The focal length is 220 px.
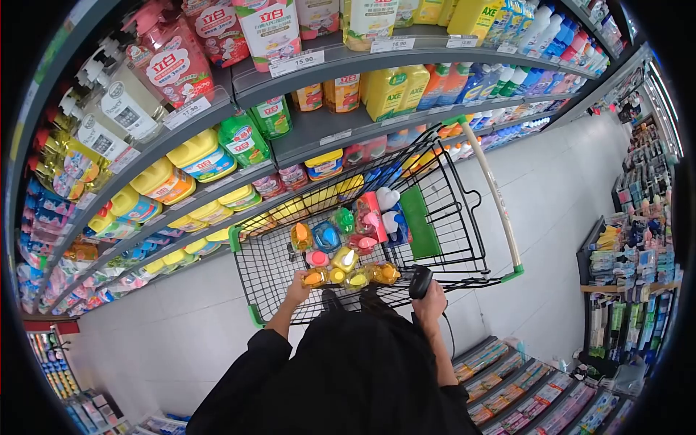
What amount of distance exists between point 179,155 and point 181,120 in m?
0.194

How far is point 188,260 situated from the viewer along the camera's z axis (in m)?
1.167

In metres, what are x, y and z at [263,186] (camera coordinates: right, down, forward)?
(-0.328, -0.103, 0.803)

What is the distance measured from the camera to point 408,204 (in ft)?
2.736

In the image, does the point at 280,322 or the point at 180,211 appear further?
the point at 180,211

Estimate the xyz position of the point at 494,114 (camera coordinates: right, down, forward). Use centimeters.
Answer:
(81.3, -55.9, 97.1)

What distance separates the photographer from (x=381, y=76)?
49.5 cm

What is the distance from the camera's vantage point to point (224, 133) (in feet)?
1.513

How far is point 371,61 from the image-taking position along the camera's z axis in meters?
0.421

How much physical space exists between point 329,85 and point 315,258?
55.9cm

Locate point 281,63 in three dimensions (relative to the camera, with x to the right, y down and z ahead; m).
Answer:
(-0.117, -0.258, 0.307)

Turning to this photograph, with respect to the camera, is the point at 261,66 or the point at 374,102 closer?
the point at 261,66

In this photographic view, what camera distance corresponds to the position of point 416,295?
0.561m

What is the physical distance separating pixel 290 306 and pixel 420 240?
518 mm

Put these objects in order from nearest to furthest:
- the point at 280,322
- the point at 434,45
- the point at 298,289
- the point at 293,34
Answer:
1. the point at 293,34
2. the point at 434,45
3. the point at 280,322
4. the point at 298,289

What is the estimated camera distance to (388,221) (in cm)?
87.6

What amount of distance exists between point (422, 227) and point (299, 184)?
0.537 meters

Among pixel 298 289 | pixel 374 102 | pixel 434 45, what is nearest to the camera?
pixel 434 45

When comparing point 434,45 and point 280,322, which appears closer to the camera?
point 434,45

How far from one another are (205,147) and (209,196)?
222 mm

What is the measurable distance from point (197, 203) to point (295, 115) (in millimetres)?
443

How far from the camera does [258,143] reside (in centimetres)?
54.3

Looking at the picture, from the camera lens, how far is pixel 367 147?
0.887 metres
